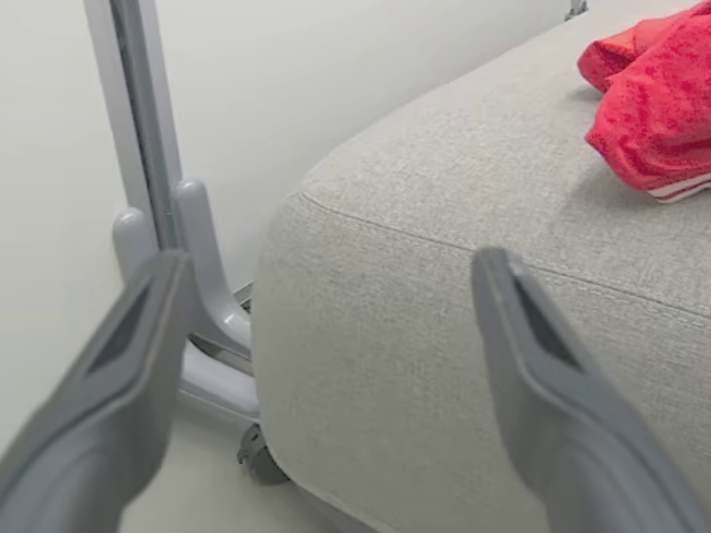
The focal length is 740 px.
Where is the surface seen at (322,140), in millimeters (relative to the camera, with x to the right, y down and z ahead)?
(-41, -159, 911)

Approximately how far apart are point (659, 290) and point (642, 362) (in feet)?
0.114

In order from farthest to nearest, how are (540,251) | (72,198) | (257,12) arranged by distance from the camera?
(257,12)
(72,198)
(540,251)

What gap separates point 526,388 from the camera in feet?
0.259

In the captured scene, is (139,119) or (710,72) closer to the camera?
(710,72)

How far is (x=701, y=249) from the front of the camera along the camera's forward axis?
13.87 inches

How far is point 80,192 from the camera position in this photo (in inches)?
25.23

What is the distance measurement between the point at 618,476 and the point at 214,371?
70.7 centimetres

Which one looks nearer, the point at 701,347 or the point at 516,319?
the point at 516,319

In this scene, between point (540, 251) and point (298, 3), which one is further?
point (298, 3)

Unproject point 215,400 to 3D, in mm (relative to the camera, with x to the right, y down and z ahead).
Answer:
(-136, 130, 728)

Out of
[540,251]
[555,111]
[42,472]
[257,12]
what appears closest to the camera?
[42,472]

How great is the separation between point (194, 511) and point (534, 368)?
2.185 ft

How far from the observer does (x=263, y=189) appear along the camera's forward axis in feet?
2.771

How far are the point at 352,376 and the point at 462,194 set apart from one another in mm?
131

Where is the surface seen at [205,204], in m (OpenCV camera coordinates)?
(-0.155, -0.065, 0.761)

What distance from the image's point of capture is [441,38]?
108.5 cm

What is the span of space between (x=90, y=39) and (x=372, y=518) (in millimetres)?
444

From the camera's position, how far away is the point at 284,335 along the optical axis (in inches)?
19.63

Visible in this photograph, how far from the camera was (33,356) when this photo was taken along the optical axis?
648 mm

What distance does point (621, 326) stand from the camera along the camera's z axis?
350mm

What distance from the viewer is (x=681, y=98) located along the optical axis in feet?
1.146

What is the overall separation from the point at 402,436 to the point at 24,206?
0.367 meters
